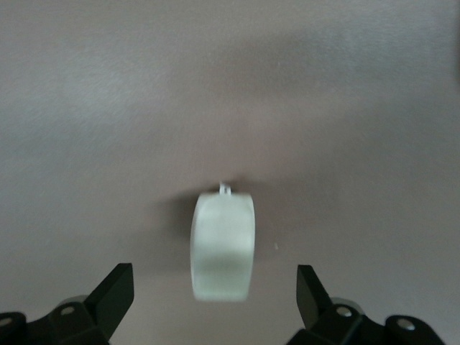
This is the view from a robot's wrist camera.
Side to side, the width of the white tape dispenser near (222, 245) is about 3.6 cm.
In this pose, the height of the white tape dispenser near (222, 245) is 4.0 cm.
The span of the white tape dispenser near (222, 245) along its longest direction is 7.2 cm.
